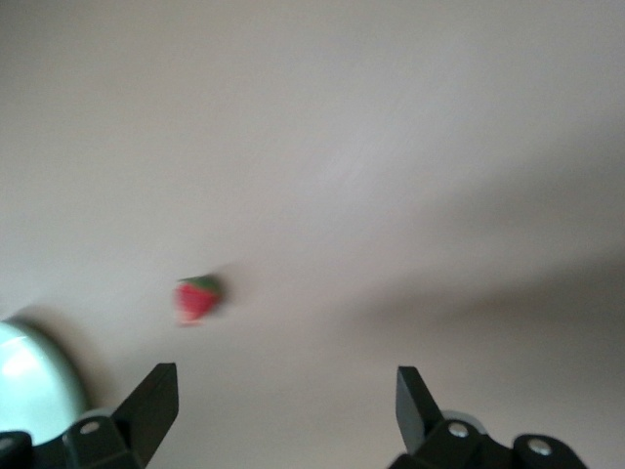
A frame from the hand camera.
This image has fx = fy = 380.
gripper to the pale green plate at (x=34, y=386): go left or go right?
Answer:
left
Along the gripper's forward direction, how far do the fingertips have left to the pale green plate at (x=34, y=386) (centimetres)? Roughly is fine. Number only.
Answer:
23
